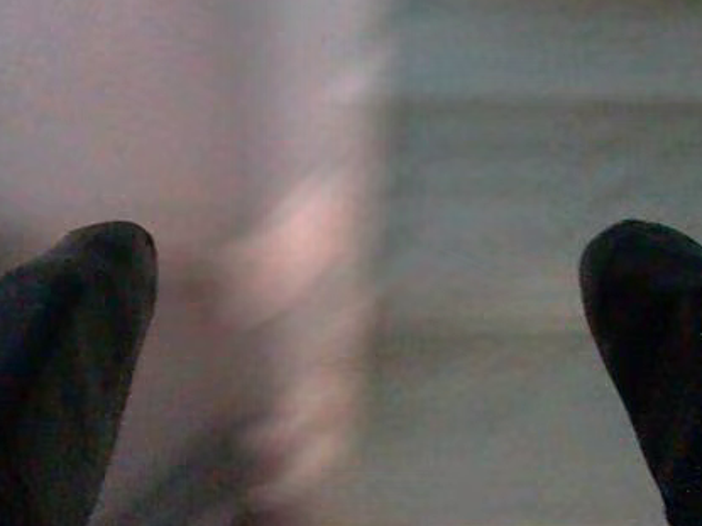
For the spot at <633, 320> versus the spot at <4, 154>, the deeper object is the spot at <4, 154>.
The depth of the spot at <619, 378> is 9cm.
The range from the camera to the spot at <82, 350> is 7cm.
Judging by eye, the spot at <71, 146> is 81cm from the camera.
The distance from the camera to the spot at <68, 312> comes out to 7cm.
